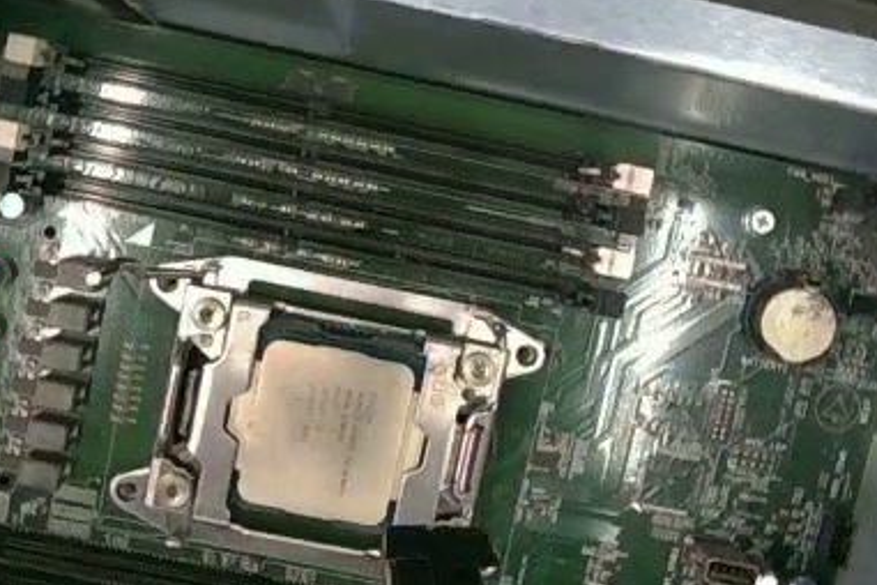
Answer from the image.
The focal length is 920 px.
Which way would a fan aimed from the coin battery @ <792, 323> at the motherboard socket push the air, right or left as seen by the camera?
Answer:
Left
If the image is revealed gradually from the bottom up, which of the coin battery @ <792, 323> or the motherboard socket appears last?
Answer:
The coin battery
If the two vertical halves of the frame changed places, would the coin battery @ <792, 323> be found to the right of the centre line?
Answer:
No
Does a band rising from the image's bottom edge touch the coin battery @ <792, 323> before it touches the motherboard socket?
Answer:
No
